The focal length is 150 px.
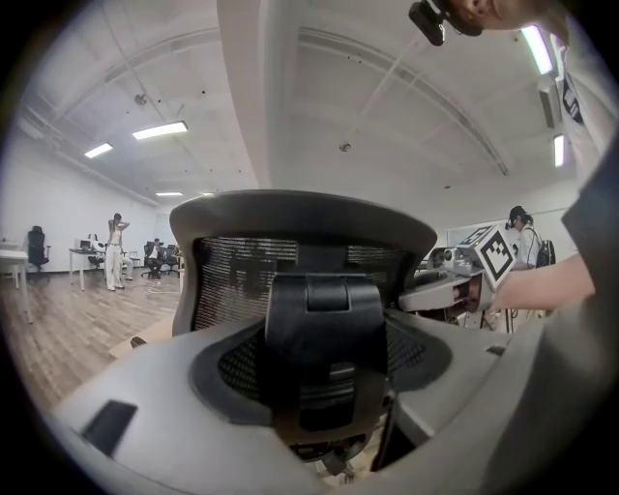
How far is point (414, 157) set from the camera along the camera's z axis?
2.750 m

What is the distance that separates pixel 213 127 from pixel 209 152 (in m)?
0.974

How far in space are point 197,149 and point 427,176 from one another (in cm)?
614.7

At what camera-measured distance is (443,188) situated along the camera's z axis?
3527 millimetres

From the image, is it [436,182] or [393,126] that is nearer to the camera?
[393,126]

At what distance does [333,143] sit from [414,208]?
4.338 metres

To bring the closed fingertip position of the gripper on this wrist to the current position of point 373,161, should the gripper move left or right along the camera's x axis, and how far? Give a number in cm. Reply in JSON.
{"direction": "right", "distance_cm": 143.0}

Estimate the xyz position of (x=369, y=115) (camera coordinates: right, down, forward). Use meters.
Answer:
(0.952, -2.265, 1.959)

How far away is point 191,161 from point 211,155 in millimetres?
794

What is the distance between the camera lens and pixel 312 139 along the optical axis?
2.639 metres

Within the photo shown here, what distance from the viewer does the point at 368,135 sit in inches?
95.30

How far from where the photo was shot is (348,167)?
3.496 meters

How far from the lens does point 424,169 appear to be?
10.028ft

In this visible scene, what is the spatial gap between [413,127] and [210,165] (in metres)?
5.184

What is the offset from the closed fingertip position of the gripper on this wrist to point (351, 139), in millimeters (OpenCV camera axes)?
(738, -2230, 2474)

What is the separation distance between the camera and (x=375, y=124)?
2122 mm

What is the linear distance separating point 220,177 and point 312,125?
3.667m

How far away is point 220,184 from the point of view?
4578 millimetres

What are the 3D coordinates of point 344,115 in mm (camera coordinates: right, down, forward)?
(513, -2263, 2024)

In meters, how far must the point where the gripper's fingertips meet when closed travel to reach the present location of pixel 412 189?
5.234

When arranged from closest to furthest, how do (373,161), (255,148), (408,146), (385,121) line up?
1. (255,148)
2. (385,121)
3. (408,146)
4. (373,161)

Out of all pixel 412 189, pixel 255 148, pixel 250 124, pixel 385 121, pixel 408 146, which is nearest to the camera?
pixel 250 124

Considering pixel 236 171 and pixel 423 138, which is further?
pixel 236 171

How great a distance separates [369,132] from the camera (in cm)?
234.6

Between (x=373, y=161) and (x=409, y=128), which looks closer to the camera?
(x=409, y=128)

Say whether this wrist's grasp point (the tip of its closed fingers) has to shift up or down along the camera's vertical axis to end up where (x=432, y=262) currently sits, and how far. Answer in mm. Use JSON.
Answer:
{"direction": "down", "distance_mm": 57}

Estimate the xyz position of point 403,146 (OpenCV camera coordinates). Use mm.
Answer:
(1917, -2141, 2522)
